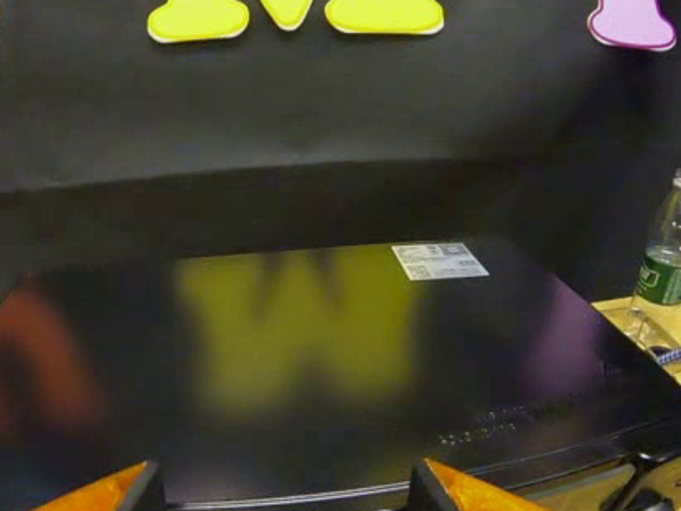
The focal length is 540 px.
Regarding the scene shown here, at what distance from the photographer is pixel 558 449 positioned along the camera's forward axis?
153mm

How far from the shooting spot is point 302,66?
21.23 inches

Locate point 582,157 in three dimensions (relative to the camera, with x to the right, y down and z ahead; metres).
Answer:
(0.319, -0.146, 0.629)

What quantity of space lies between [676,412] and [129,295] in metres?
0.257

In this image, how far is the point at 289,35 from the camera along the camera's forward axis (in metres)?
0.525

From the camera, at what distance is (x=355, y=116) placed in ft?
1.855

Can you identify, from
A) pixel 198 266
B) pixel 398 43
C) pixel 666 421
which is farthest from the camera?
pixel 398 43

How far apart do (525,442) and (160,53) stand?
20.71 inches

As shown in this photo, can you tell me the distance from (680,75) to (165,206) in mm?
733

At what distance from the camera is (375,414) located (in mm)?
172

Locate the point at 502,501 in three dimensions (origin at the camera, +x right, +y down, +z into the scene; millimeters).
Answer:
(42, 69, 114)

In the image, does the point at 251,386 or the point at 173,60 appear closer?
the point at 251,386

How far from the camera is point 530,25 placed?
561 mm

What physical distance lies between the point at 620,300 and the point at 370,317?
503 millimetres

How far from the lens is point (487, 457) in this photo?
0.151 meters

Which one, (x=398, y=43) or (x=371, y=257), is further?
(x=398, y=43)

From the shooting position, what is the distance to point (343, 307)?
242 mm

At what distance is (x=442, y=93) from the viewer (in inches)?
22.59

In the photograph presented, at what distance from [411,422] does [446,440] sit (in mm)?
14

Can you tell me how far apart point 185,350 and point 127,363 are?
0.025 metres

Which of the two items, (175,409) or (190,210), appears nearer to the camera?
(175,409)

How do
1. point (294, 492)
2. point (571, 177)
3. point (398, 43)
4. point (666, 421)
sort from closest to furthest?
1. point (294, 492)
2. point (666, 421)
3. point (398, 43)
4. point (571, 177)

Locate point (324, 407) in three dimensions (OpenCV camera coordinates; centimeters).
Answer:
(-0.5, 6.0, 17.6)
